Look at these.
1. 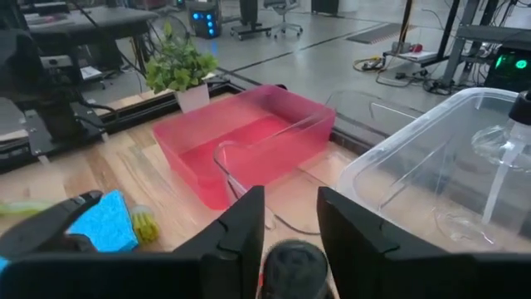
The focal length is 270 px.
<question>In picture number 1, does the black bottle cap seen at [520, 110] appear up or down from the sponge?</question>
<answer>up</answer>
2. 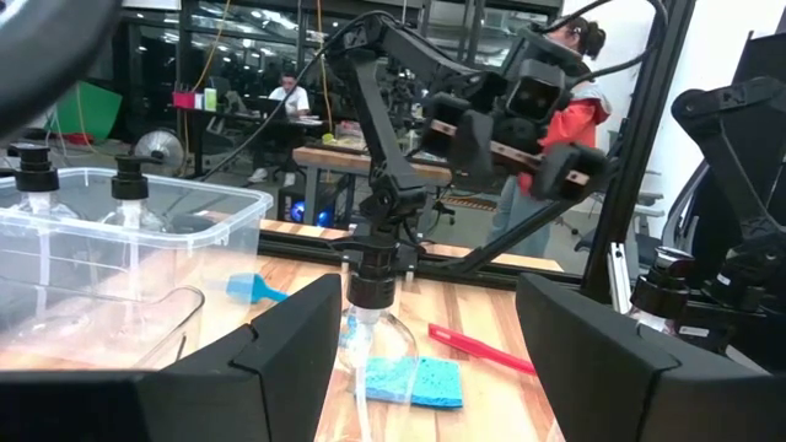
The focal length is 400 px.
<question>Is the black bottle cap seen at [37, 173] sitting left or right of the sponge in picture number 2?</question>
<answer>left</answer>
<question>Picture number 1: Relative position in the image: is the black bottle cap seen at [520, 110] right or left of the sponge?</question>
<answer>right</answer>
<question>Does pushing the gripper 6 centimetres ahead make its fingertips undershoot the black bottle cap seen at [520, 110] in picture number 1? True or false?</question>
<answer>true</answer>
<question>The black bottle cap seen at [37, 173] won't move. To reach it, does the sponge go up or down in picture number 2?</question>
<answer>up</answer>
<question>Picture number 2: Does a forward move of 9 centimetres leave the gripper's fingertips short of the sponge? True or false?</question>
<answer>true</answer>
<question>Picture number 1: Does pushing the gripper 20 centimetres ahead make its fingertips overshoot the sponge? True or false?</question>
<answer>true</answer>
